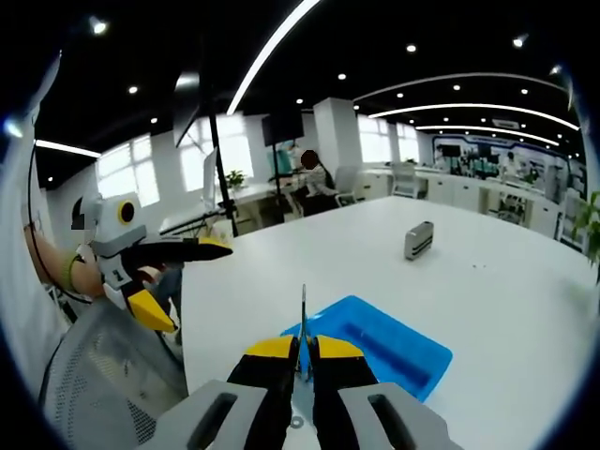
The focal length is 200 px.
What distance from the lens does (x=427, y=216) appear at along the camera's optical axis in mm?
703

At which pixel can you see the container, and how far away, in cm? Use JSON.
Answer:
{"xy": [394, 352], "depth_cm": 20.2}

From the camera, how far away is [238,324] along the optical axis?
0.300 m

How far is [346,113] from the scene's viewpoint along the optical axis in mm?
3365

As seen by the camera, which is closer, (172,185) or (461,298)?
(461,298)

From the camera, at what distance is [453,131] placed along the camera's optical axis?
4196mm

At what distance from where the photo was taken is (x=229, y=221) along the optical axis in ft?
2.148

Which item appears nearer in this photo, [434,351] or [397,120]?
[434,351]

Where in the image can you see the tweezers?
[304, 314]

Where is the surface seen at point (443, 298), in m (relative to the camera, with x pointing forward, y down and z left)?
(0.279, 0.106, -0.254)

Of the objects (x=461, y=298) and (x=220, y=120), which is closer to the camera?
(x=461, y=298)

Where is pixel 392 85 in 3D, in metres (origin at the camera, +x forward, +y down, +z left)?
(2.652, -2.974, -1.726)

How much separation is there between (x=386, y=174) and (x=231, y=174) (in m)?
2.460

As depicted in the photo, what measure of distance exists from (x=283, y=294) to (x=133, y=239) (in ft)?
0.916

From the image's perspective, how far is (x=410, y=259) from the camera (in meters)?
0.425

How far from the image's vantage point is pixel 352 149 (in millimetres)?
3668

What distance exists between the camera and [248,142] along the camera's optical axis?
12.699ft

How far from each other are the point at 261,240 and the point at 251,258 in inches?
5.33

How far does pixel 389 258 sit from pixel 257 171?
4.193 metres
